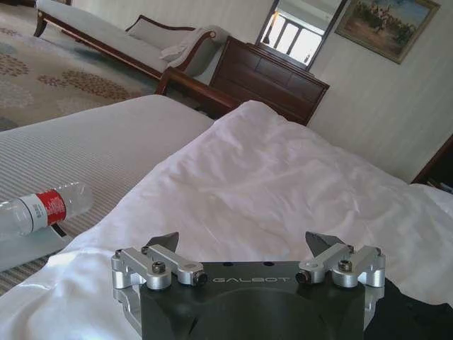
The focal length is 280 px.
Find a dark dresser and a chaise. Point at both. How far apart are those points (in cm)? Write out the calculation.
Dark dresser: at (249, 74), depth ≈ 287.7 cm
Chaise: at (151, 46), depth ≈ 316.1 cm
Difference in the image plane ≈ 116.5 cm
Depth difference = 316.1 − 287.7 = 28.4 cm
Straight-line distance = √(difference in the image plane² + depth difference²) = √(116.5² + 28.4²) = 119.9 cm
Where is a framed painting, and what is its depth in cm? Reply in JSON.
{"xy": [386, 26], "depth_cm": 287.2}
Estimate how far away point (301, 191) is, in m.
0.714
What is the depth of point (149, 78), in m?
3.387
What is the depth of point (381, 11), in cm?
283.4
